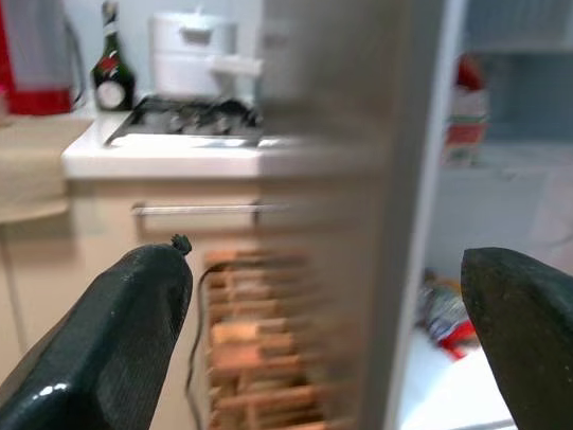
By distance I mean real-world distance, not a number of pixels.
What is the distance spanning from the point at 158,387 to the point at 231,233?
607 millimetres

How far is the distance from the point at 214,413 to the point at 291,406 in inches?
2.90

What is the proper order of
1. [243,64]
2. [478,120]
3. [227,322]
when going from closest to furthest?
[478,120]
[227,322]
[243,64]

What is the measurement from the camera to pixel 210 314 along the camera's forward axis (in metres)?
0.545

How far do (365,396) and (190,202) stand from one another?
43.4 centimetres

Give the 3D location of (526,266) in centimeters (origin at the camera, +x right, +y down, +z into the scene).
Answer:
(4.5, 1.0, 8.0)

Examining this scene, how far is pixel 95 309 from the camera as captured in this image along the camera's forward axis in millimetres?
67

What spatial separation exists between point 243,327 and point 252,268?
170mm

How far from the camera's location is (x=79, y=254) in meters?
0.646

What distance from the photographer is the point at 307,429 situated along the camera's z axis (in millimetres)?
372

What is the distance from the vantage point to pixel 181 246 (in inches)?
4.91

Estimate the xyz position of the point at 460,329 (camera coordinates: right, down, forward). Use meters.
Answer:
(0.169, 0.112, 0.416)

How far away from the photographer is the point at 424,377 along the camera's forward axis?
39.0cm

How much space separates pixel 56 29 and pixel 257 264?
0.659 m

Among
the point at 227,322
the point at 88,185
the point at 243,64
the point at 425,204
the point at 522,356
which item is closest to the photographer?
the point at 522,356

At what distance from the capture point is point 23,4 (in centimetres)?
83.2

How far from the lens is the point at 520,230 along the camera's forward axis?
530mm

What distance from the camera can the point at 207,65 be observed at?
863 millimetres

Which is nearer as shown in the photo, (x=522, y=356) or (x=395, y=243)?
(x=522, y=356)

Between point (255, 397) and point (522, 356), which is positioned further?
point (255, 397)

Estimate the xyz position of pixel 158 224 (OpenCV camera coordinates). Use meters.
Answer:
(-0.194, 0.014, 0.656)

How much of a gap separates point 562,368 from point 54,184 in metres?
0.629

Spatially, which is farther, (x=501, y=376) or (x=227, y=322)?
(x=227, y=322)
